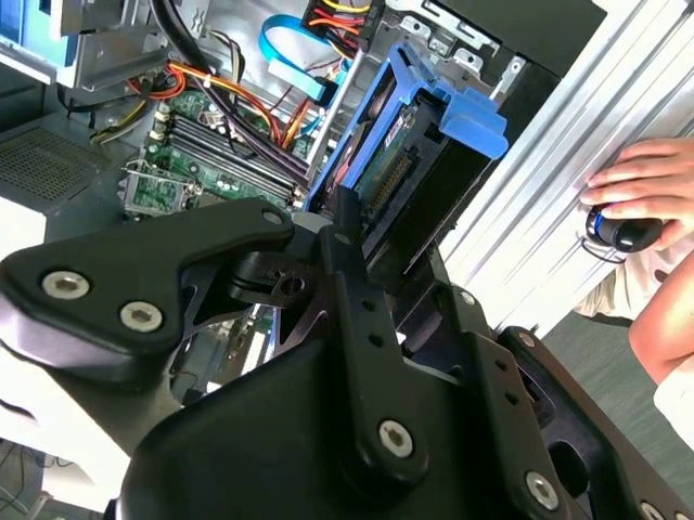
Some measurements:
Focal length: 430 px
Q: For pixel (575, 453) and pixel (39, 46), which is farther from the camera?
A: pixel (39, 46)
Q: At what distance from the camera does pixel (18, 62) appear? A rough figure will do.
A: roughly 248 mm
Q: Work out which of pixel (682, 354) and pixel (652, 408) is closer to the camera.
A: pixel (682, 354)
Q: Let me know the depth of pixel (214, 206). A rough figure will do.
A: roughly 102 mm
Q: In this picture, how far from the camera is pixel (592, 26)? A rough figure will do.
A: roughly 216 mm
